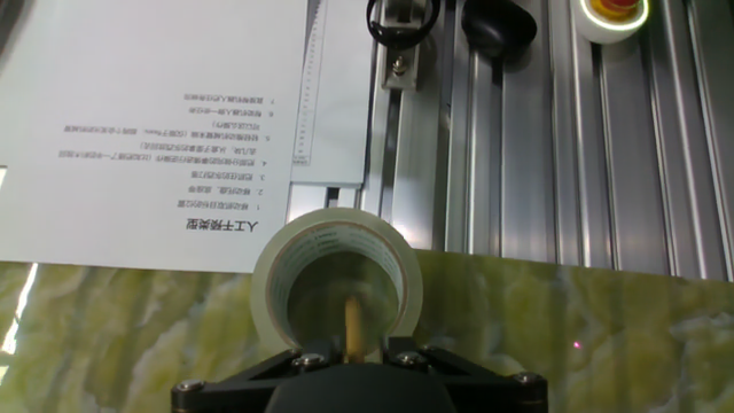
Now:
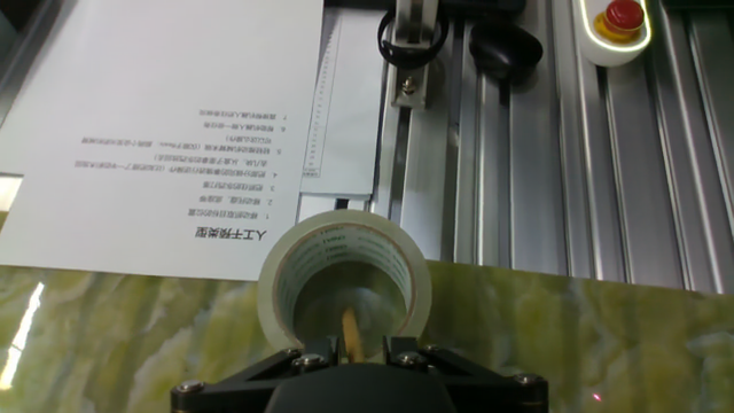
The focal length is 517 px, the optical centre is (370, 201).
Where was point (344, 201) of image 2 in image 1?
[335, 190]
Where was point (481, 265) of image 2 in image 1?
[471, 254]
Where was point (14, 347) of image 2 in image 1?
[7, 343]
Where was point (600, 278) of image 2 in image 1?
[588, 264]
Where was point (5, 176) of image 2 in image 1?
out of view
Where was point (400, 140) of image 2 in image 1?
[391, 124]
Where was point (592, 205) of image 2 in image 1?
[582, 191]
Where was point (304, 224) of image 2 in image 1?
[295, 223]
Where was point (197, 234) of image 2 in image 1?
[188, 226]
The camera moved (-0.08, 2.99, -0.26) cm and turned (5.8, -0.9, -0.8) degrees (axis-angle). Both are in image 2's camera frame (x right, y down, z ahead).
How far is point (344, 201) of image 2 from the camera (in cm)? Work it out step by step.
Same point in image 1: (335, 190)
Lens distortion: small
With the camera's turn undone = (335, 190) rotated by (-5.8, 0.9, 0.8) degrees = (343, 242)
Disparity in y = 242 - 201 = 41 px
Pixels from centre = 242 - 201 = 41 px
Depth = (focal length * move down - pixels from centre * move ahead) / disparity = (517 * 2.99 - 41 * (-0.26)) / 41 = (1545.83 - (-10.66)) / 41 = 1556.49 / 41 = 38.0 cm
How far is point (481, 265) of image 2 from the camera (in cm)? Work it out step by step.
Same point in image 1: (471, 254)
Lens distortion: small
With the camera's turn undone = (471, 254) rotated by (-5.8, 0.9, 0.8) degrees = (480, 309)
Disparity in y = 309 - 265 = 44 px
Pixels from centre = 309 - 201 = 108 px
Depth = (focal length * move down - pixels from centre * move ahead) / disparity = (517 * 2.99 - 108 * (-0.26)) / 44 = (1545.83 - (-28.08)) / 44 = 1573.91 / 44 = 35.8 cm
